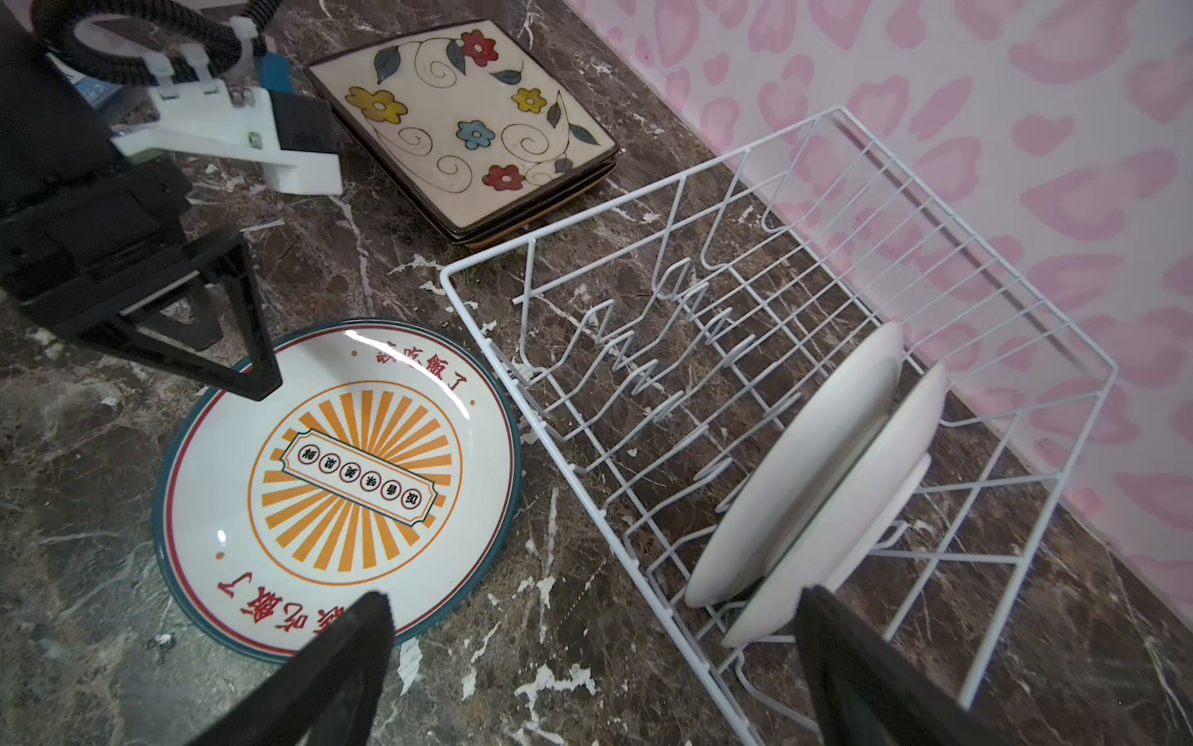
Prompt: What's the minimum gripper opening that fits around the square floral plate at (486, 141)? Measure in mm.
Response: 222 mm

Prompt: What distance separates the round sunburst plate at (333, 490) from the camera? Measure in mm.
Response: 263 mm

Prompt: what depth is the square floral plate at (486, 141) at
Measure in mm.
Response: 396 mm

